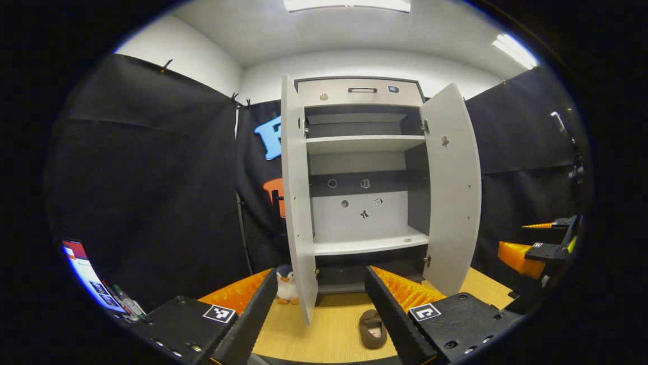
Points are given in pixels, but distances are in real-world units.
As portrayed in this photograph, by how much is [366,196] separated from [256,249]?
33.63 inches

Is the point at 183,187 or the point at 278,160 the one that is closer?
the point at 183,187

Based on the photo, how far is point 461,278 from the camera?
0.323 meters

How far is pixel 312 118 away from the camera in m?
0.768

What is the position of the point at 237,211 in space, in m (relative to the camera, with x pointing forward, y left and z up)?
(1.072, 0.571, -0.212)

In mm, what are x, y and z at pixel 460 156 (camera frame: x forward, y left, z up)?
(396, -386, 91)

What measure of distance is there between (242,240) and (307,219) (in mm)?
823

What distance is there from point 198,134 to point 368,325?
123.3 centimetres

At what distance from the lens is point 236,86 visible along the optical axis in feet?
4.972

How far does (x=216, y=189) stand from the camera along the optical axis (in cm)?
90.2

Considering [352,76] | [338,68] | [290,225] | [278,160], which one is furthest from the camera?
[338,68]

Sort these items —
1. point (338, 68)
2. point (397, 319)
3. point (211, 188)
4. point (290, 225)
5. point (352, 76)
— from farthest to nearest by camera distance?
point (338, 68)
point (211, 188)
point (352, 76)
point (290, 225)
point (397, 319)

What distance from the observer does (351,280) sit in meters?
0.614

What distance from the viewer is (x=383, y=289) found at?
3.80 inches

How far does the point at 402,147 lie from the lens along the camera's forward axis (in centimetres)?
77.8

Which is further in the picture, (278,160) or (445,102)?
(278,160)

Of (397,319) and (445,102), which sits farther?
(445,102)

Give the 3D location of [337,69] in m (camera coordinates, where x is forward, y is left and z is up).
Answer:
(1.531, -0.133, 1.351)

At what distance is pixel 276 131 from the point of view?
1182 mm

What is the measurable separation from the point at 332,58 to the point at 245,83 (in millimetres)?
1007

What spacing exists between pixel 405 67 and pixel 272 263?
2442 mm

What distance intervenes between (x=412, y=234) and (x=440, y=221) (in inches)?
7.86

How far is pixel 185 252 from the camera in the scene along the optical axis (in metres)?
0.593
